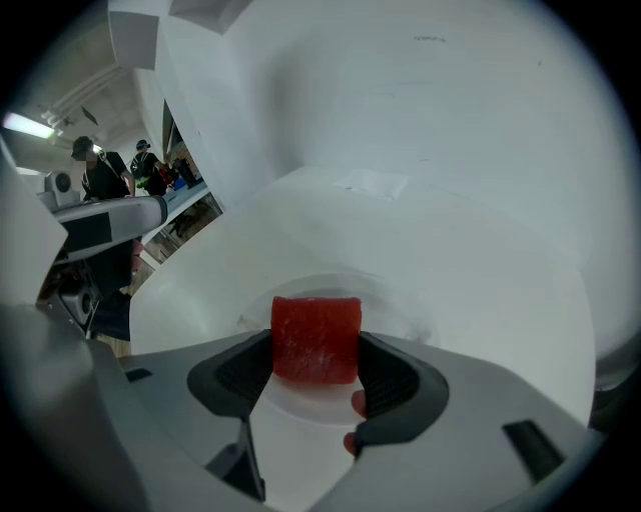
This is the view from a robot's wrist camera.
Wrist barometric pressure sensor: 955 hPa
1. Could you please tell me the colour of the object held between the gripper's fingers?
Red
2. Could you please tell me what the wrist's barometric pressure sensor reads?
955 hPa
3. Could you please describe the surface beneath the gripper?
It is a smooth, plain white surface with white walls rising around it.
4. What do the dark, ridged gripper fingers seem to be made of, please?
They seem to be made of a flexible rubber or plastic.
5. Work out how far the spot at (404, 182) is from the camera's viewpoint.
Roughly 27.2 cm from the viewpoint.
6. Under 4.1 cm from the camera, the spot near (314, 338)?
no
